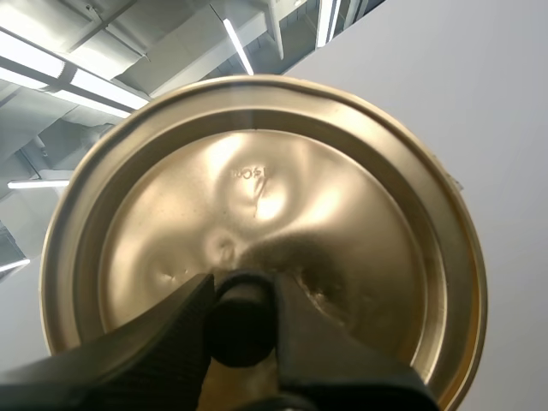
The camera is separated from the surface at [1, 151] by two hundred forty-five centimetres.
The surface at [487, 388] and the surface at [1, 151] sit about three hundred fourteen centimetres from each other.
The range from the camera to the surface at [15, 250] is two hundred seventy centimetres.
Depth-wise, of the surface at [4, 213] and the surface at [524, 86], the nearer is the surface at [524, 86].
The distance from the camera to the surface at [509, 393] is thirty-eight centimetres.
